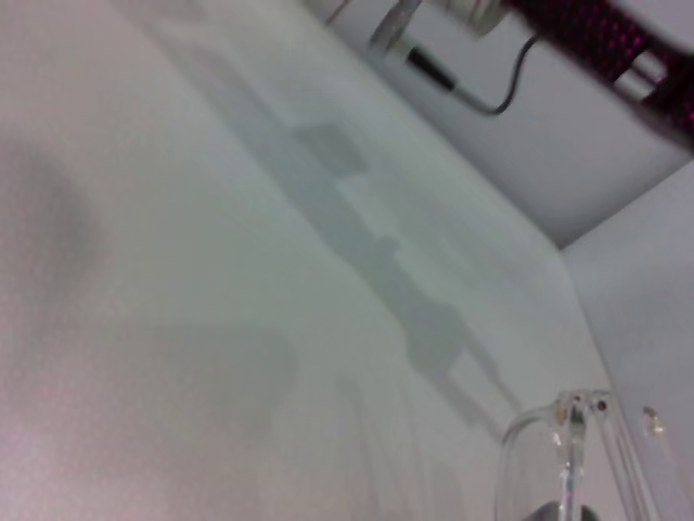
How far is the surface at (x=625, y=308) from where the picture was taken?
around 63.2 cm
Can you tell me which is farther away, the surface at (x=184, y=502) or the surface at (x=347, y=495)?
the surface at (x=347, y=495)
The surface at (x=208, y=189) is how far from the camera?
around 31.9 cm
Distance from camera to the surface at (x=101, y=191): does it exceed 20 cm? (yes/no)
yes
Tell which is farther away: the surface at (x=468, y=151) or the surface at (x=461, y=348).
the surface at (x=468, y=151)
